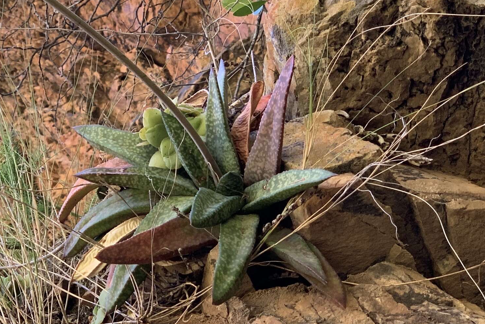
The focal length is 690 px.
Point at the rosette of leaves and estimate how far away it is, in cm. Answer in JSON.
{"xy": [199, 195], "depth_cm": 77.2}
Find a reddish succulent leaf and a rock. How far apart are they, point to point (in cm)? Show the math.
Reddish succulent leaf: at (270, 131), depth ~ 81.1 cm
Rock: at (327, 144), depth ~ 86.4 cm
Offset in the image plane ~ 8.2 cm
Depth offset = 86.4 - 81.1 = 5.3 cm
Distance = sqrt(offset in the image plane**2 + depth offset**2) = sqrt(8.2**2 + 5.3**2) = 9.8 cm
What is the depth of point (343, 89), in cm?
93.9
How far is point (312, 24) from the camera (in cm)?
93.6
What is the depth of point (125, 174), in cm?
84.9
